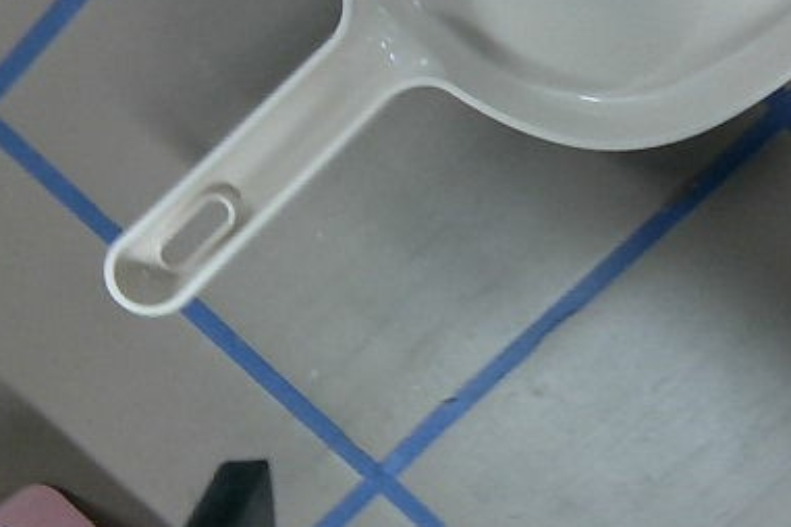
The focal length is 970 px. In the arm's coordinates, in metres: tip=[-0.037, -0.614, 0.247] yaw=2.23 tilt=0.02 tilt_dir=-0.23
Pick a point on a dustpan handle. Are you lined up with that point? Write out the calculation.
Dustpan handle: pixel (175, 247)
Spot straight below the gripper: (545, 194)
Offset right in the picture ≈ -0.133 m
Offset up in the picture ≈ -0.006 m
Picture right, in the arm's axes = (cos(yaw), sin(yaw)) = (cos(2.23), sin(2.23)) = (-0.612, 0.790)
Picture up, in the arm's axes = (-sin(yaw), cos(yaw)) = (-0.790, -0.612)
Move = offset right · picture right + offset up · picture up = -0.133 · (-0.612, 0.790) + (-0.006) · (-0.790, -0.612) = (0.086, -0.101) m
Target = tip + move = (-0.037, -0.614) + (0.086, -0.101) = (0.049, -0.715) m
Length of the move = √(0.086² + (-0.101)²) = 0.133 m
Lined up (within 0.02 m)? 0.133 ≥ 0.02, so no
